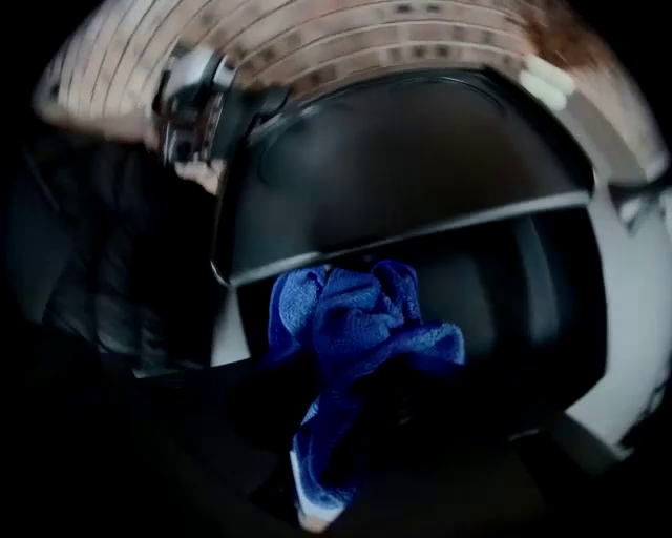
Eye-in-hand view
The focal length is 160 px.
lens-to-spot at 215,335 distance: 208 mm
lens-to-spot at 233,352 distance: 188 mm
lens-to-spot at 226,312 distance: 203 mm
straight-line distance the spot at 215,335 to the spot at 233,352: 54 mm
